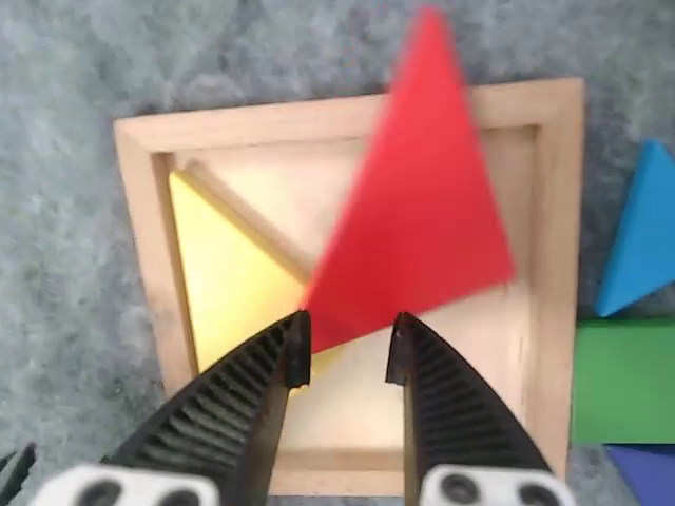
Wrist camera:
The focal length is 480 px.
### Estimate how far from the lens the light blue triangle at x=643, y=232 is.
12.6 centimetres

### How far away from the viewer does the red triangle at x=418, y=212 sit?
13.1 centimetres

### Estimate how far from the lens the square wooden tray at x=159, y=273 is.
14.8 centimetres

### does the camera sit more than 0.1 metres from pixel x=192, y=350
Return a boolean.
true

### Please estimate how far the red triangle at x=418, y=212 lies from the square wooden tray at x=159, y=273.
8.1 centimetres

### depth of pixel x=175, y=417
8.8 centimetres

